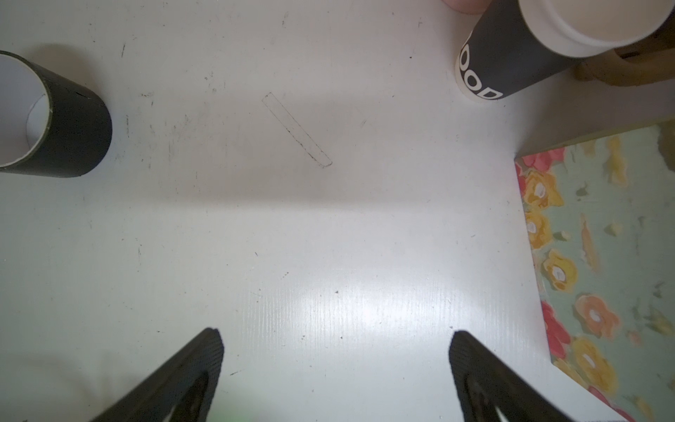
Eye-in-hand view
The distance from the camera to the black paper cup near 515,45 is 16.3 cm.
